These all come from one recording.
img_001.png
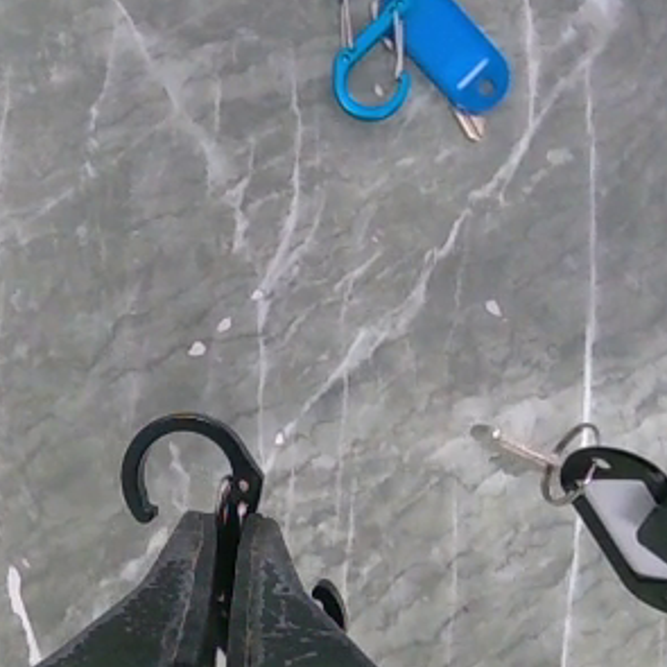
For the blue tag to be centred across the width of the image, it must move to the left.
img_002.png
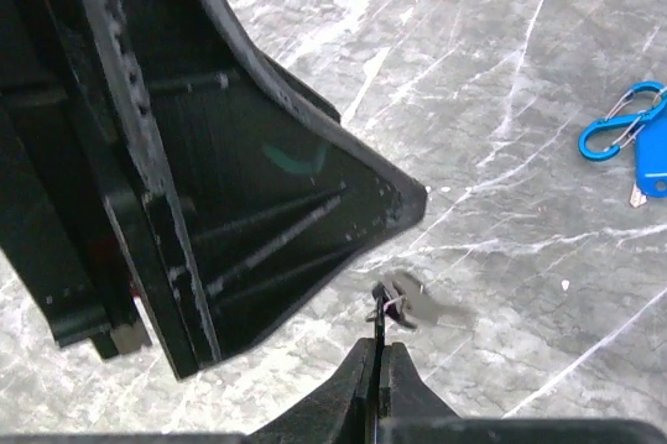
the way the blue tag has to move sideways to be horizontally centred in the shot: left.
